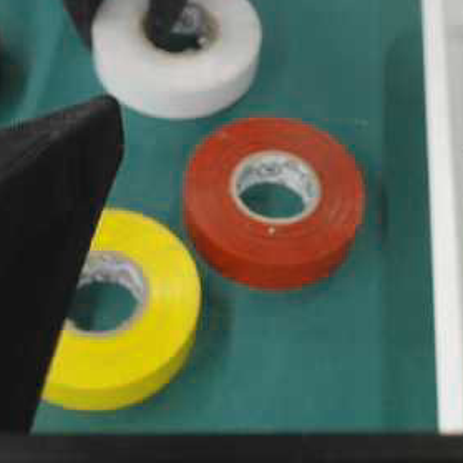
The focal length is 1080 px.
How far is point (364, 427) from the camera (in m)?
0.384
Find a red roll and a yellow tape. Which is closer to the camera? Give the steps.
Red roll: at (259, 251), depth: about 40.6 cm
Yellow tape: at (108, 370), depth: about 36.5 cm
Comparison: 36.5 < 40.6
Closer: yellow tape
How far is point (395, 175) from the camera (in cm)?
46.0
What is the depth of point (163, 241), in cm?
40.3
